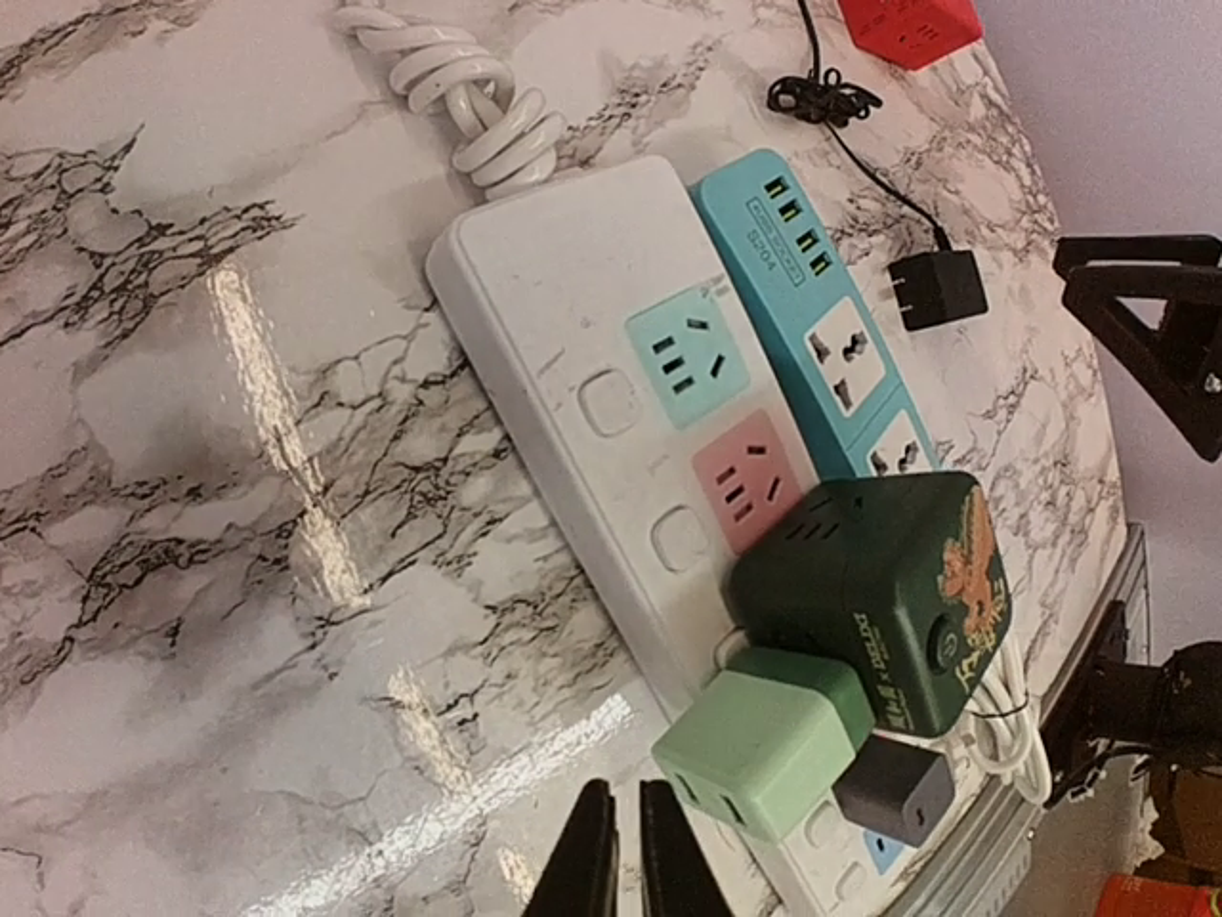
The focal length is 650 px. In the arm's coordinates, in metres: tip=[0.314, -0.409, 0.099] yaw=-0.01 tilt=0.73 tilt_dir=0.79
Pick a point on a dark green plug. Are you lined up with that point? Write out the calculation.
Dark green plug: pixel (881, 577)
Where the gripper would land if it went straight down: (459, 681)
Offset right in the image ≈ 0.073 m
Offset up in the image ≈ 0.031 m
Image right, in the arm's axes = (cos(yaw), sin(yaw)) = (cos(-0.01), sin(-0.01)) = (1.000, -0.010)
Image up, in the arm's axes = (-sin(yaw), cos(yaw)) = (0.010, 1.000)
Move = offset right × image right + offset up × image up = 0.073 × (1.000, -0.010) + 0.031 × (0.010, 1.000) = (0.073, 0.030) m
Goal = tip + move = (0.314, -0.409) + (0.073, 0.030) = (0.387, -0.379) m
Distance to move = √(0.073² + 0.030²) = 0.079 m
Lined up (within 0.02 m)? 0.079 ≥ 0.02, so no
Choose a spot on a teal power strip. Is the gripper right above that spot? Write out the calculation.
Teal power strip: pixel (846, 392)
Where the gripper would land if it went straight down: (459, 681)
Offset right in the image ≈ 0.128 m
Offset up in the image ≈ 0.087 m
Image right, in the arm's axes = (cos(yaw), sin(yaw)) = (cos(-0.01), sin(-0.01)) = (1.000, -0.010)
Image up, in the arm's axes = (-sin(yaw), cos(yaw)) = (0.010, 1.000)
Move = offset right × image right + offset up × image up = 0.128 × (1.000, -0.010) + 0.087 × (0.010, 1.000) = (0.129, 0.086) m
Goal = tip + move = (0.314, -0.409) + (0.129, 0.086) = (0.443, -0.323) m
Distance to move = √(0.129² + 0.086²) = 0.155 m
Lined up (within 0.02 m)? 0.155 ≥ 0.02, so no
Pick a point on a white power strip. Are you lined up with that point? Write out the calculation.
White power strip: pixel (596, 314)
Where the gripper would land if it went straight down: (459, 681)
Offset right in the image ≈ 0.029 m
Offset up in the image ≈ 0.099 m
Image right, in the arm's axes = (cos(yaw), sin(yaw)) = (cos(-0.01), sin(-0.01)) = (1.000, -0.010)
Image up, in the arm's axes = (-sin(yaw), cos(yaw)) = (0.010, 1.000)
Move = offset right × image right + offset up × image up = 0.029 × (1.000, -0.010) + 0.099 × (0.010, 1.000) = (0.030, 0.099) m
Goal = tip + move = (0.314, -0.409) + (0.030, 0.099) = (0.344, -0.310) m
Distance to move = √(0.030² + 0.099²) = 0.103 m
Lined up (within 0.02 m)? 0.103 ≥ 0.02, so no
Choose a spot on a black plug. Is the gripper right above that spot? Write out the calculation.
Black plug: pixel (940, 287)
Where the gripper would land if it went straight down: (459, 681)
Offset right in the image ≈ 0.211 m
Offset up in the image ≈ 0.146 m
Image right, in the arm's axes = (cos(yaw), sin(yaw)) = (cos(-0.01), sin(-0.01)) = (1.000, -0.010)
Image up, in the arm's axes = (-sin(yaw), cos(yaw)) = (0.010, 1.000)
Move = offset right × image right + offset up × image up = 0.211 × (1.000, -0.010) + 0.146 × (0.010, 1.000) = (0.212, 0.144) m
Goal = tip + move = (0.314, -0.409) + (0.212, 0.144) = (0.526, -0.265) m
Distance to move = √(0.212² + 0.144²) = 0.256 m
Lined up (within 0.02 m)? 0.256 ≥ 0.02, so no
